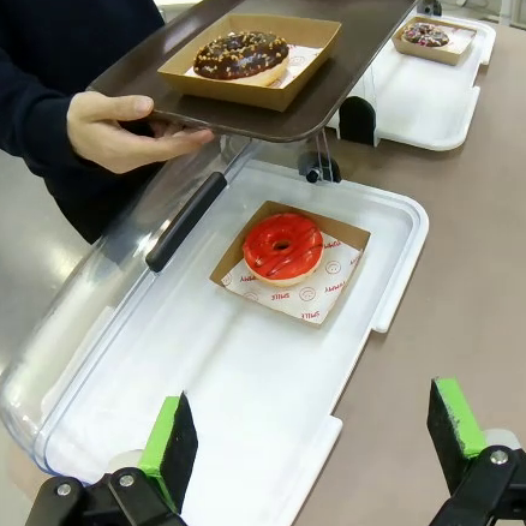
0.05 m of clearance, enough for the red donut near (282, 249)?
nope
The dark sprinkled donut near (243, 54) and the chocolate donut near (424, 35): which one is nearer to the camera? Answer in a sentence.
Of the dark sprinkled donut near (243, 54) and the chocolate donut near (424, 35), the camera is closer to the dark sprinkled donut.
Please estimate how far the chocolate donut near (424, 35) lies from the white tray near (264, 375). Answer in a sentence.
The chocolate donut near (424, 35) and the white tray near (264, 375) are 0.680 m apart.
